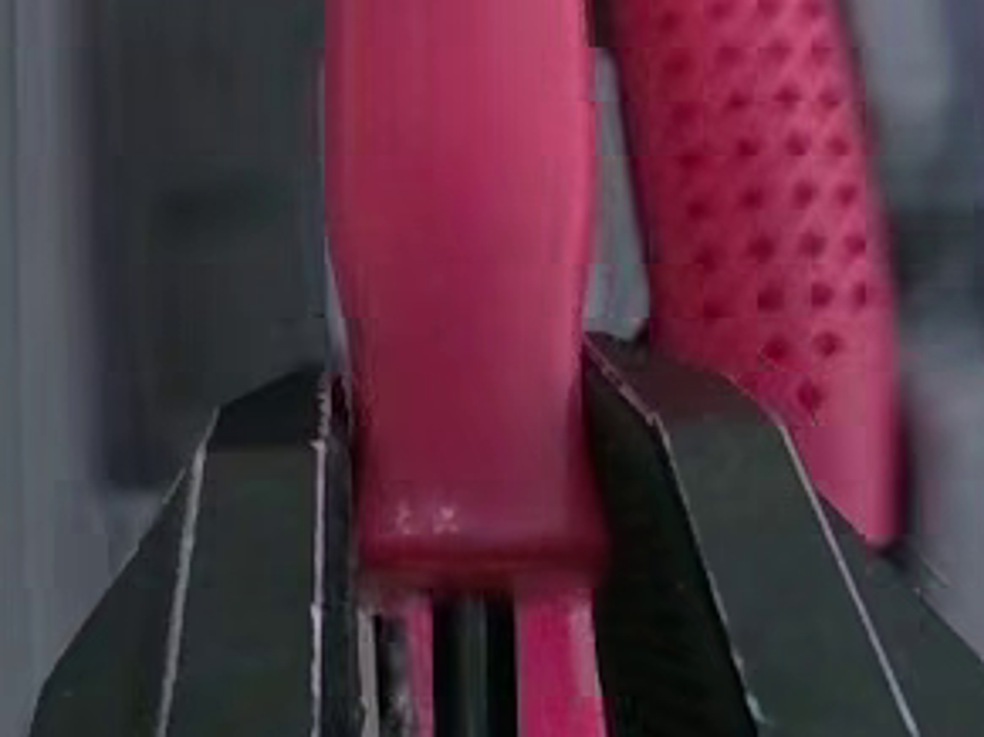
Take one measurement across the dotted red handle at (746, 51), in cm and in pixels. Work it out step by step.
Real span ≈ 2.2 cm
Endpoints: (615, 73), (846, 36)
Span in the image = sqrt((846 - 615)^2 + (73 - 36)^2) = 234 px
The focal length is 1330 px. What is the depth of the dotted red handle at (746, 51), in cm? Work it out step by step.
Distance from the camera = focal length * real span / span in the image = 1330 * 2.2 / 234 = 12.5 cm
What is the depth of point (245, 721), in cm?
6.0
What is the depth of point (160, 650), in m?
0.064
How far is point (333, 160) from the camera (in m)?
0.096
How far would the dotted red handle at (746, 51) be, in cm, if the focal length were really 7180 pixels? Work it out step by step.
Distance from the camera = focal length * real span / span in the image = 7180 * 2.2 / 234 = 67.5 cm
